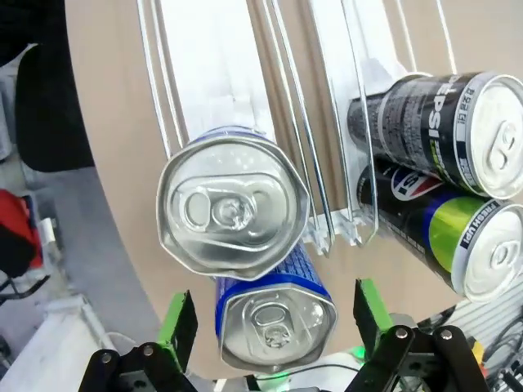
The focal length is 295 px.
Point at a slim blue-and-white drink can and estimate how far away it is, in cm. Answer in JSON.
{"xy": [274, 288], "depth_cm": 10.4}
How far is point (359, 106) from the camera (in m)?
0.20
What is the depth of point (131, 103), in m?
0.21
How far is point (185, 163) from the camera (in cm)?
8.7
